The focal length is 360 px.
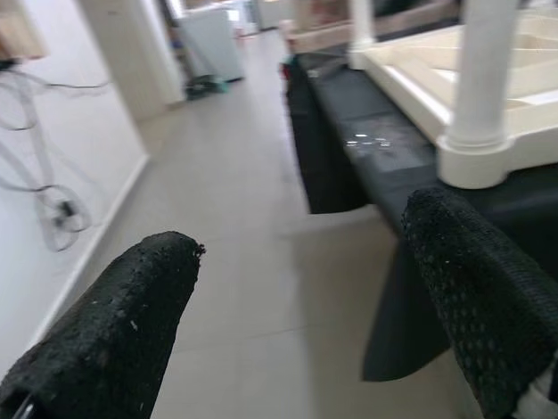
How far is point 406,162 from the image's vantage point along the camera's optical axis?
369 mm

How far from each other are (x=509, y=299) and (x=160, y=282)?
6.7 centimetres

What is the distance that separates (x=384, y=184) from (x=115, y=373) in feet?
1.027

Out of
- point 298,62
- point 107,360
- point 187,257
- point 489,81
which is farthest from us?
point 298,62

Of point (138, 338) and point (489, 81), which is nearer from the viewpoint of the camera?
point (138, 338)

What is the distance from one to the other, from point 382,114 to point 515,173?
8.48 inches

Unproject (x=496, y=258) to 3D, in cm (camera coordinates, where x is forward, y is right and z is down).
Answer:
(6.7, 4.1, 0.9)

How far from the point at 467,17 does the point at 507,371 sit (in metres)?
0.261

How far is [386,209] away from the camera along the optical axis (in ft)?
1.021

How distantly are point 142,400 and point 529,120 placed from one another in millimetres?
355

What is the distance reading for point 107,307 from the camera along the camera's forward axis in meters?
0.063

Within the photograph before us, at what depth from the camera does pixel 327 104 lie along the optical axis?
22.72 inches

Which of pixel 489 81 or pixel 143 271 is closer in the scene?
pixel 143 271

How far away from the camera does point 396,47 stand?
0.644 metres

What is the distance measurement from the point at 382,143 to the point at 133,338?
39.3 cm

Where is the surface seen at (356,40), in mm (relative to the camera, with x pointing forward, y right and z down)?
(667, 143, -314)

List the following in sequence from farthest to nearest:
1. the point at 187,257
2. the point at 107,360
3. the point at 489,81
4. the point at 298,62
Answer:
1. the point at 298,62
2. the point at 489,81
3. the point at 187,257
4. the point at 107,360

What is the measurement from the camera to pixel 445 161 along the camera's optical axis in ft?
1.021

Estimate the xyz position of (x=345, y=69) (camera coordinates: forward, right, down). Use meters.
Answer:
(0.715, 0.131, -0.279)

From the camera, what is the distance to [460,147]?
11.54 inches

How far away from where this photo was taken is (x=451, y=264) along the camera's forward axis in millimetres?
77

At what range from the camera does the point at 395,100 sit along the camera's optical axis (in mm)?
504

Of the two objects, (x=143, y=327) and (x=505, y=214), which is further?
(x=505, y=214)
